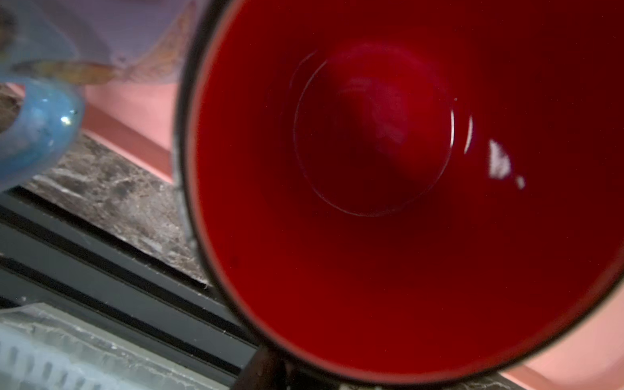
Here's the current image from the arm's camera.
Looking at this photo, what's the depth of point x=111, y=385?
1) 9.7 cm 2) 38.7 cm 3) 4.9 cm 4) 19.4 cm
4
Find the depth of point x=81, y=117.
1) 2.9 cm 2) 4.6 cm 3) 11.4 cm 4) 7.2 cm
3
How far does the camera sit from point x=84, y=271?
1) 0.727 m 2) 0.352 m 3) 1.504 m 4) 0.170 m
4
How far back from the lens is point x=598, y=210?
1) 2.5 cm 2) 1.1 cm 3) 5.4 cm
3
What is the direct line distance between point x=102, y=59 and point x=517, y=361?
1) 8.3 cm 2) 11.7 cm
2
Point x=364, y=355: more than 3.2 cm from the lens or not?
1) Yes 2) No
1
